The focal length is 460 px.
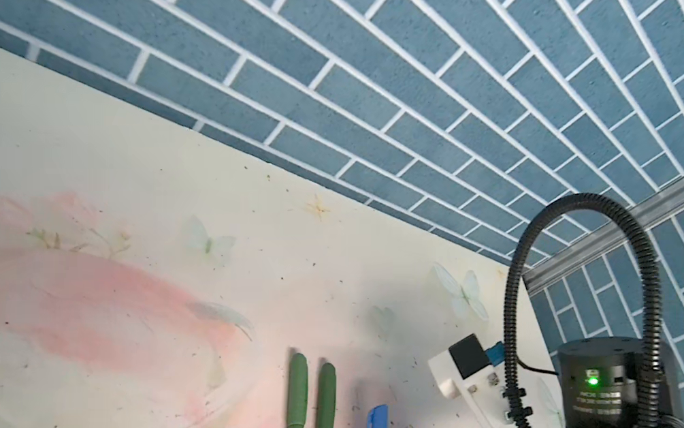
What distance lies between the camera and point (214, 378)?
1.145 feet

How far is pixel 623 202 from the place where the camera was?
0.69 metres

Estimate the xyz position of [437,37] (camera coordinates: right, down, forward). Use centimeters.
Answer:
(9.1, -14.7, 43.7)

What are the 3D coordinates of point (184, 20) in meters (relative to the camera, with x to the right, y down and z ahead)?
(-0.116, -0.135, 0.407)

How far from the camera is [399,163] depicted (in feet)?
1.83

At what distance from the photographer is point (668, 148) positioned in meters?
0.60

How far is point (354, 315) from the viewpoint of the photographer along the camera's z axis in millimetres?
474

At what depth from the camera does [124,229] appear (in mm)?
375

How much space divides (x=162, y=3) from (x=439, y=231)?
1.426ft

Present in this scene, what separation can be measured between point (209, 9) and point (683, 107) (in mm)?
554

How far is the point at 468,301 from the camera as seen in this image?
629 millimetres

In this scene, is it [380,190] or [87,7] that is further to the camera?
[380,190]

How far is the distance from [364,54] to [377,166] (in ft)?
0.47

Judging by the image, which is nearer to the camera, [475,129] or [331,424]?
[331,424]

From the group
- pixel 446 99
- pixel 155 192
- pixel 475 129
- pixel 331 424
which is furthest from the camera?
pixel 475 129

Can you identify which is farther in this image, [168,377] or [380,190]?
[380,190]

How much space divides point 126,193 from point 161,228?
3.4 cm

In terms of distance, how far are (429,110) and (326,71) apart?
118 millimetres

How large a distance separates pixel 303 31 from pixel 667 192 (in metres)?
0.62

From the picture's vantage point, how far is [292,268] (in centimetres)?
45.6

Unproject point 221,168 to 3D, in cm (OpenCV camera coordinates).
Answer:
(-10.9, -3.5, 46.9)

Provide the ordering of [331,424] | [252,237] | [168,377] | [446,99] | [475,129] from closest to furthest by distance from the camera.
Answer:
[168,377], [331,424], [252,237], [446,99], [475,129]

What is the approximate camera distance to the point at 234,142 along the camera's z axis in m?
0.51
